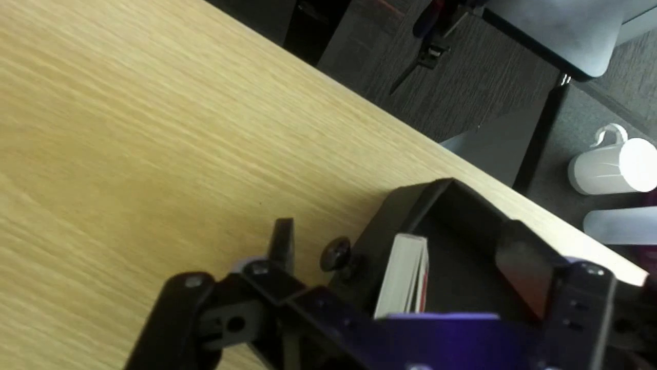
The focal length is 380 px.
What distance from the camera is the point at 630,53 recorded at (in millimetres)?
1500

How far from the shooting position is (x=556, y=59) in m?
0.40

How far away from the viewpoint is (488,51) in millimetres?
1326

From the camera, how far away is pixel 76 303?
0.697ft

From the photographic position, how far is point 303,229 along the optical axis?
0.821 feet

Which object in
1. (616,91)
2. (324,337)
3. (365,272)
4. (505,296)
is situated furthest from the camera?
(616,91)

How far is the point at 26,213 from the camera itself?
0.21 meters

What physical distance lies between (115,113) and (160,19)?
68 mm

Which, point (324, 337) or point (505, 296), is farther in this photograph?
point (505, 296)

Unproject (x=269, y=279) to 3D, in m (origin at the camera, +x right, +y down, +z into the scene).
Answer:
(-0.017, 0.027, 0.110)

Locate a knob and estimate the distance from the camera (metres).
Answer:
[335,253], 0.212 metres

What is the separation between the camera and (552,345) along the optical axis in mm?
76

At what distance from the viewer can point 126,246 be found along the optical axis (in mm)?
222

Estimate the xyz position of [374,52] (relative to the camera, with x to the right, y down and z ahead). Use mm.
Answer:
(149, -429, 1201)

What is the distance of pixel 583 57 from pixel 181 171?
0.42 m

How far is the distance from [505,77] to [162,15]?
1348mm

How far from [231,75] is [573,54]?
366mm

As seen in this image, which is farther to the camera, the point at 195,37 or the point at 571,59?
the point at 571,59
